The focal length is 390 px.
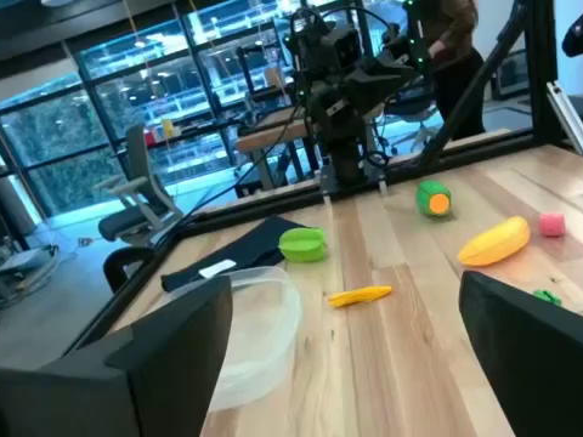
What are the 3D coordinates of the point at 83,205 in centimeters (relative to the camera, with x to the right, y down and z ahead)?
(-232.4, -14.3, 448.0)

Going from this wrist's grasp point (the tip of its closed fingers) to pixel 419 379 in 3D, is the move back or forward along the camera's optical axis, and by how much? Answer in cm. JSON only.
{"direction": "forward", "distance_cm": 19.4}

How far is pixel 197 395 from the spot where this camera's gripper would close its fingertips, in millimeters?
46

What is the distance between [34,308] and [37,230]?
4.923ft

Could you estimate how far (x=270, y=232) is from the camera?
0.668 metres

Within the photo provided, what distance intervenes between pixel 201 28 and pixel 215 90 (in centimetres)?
57.7

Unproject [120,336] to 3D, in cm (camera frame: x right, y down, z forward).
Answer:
(-3.0, 2.1, 7.1)

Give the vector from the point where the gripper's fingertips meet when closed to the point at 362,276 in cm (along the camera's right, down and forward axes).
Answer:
(7.1, 4.9, 36.3)

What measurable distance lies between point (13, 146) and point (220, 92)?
7.655 ft

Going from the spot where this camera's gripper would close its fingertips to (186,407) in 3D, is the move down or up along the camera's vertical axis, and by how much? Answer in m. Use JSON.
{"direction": "down", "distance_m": 0.017}

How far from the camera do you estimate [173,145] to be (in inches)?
162.41

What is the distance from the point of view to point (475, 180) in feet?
2.090

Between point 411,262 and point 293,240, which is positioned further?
point 293,240

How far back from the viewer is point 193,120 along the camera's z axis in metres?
4.111

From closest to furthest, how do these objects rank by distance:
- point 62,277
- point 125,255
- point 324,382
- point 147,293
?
point 324,382, point 147,293, point 125,255, point 62,277

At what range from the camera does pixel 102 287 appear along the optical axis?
323.2 centimetres

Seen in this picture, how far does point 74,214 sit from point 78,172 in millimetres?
478

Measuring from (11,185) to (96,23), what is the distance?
192.1cm

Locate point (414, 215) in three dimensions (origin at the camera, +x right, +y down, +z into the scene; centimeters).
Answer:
(18.6, -0.5, 58.5)

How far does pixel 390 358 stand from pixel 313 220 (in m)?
0.376

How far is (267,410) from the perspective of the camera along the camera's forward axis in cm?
32.2

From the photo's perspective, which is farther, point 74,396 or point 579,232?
point 579,232

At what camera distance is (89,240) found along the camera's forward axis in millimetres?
4197

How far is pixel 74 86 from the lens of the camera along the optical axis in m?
4.089

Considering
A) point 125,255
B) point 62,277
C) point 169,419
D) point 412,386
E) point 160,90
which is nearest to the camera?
point 169,419

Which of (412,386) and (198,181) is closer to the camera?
(412,386)

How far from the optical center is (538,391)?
73 mm
